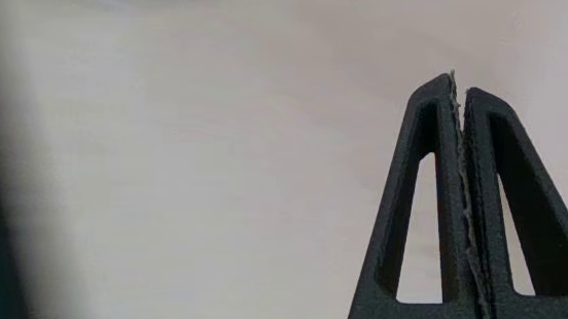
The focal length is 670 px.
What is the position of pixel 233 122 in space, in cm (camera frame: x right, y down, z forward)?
(-3.4, -2.7, 49.3)

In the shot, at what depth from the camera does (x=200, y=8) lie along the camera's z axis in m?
0.611

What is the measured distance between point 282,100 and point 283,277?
163 millimetres

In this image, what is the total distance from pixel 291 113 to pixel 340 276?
0.152m

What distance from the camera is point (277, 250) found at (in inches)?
15.87

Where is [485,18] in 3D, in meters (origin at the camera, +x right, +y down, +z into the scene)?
(0.179, -0.126, 0.572)

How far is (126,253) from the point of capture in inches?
16.27

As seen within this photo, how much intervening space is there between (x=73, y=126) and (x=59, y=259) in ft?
0.400

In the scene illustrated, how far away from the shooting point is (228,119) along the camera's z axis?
49.5 centimetres

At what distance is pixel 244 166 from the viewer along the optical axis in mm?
459

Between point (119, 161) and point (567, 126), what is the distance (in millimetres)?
291

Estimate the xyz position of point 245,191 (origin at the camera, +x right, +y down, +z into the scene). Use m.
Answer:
(-0.023, 0.020, 0.441)

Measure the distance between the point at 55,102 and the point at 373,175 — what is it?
0.806ft

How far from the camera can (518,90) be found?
1.268 ft

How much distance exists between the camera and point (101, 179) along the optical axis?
461 millimetres

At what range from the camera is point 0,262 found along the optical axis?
0.837m

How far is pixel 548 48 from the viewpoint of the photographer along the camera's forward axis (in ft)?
1.106

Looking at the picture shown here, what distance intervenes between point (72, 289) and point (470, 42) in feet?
1.156
